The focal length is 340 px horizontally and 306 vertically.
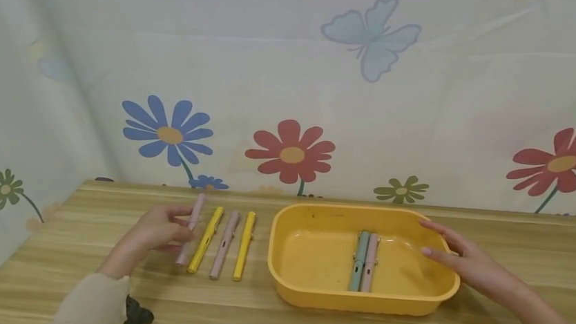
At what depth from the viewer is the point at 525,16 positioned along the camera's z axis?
0.400 meters

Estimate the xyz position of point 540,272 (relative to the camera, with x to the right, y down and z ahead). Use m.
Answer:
(0.373, 0.180, 0.518)

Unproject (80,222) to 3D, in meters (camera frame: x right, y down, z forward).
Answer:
(-0.344, 0.111, 0.564)

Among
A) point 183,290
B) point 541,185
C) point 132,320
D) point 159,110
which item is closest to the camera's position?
point 132,320

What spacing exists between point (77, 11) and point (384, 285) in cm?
61.0

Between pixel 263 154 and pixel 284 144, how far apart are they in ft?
0.144

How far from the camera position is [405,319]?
451 millimetres

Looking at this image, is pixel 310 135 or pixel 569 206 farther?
pixel 569 206

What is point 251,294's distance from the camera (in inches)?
18.56

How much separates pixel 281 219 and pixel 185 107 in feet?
0.801

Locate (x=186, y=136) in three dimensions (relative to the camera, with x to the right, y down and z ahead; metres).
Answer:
(-0.169, -0.048, 0.560)

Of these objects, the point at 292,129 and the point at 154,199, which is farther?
the point at 154,199

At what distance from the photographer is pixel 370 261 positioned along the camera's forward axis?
1.686ft

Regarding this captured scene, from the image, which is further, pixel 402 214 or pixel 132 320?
pixel 402 214

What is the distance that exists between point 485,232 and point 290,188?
340 mm

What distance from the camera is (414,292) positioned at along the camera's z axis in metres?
0.502

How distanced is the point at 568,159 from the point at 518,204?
0.128m

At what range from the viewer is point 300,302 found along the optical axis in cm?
45.2

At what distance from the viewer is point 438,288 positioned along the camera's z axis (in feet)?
1.620

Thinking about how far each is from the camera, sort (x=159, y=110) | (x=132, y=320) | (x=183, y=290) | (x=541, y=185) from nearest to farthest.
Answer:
1. (x=132, y=320)
2. (x=183, y=290)
3. (x=159, y=110)
4. (x=541, y=185)

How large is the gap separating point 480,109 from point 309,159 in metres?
0.272

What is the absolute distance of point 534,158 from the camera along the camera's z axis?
1.749ft

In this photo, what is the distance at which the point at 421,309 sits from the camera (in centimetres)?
45.9
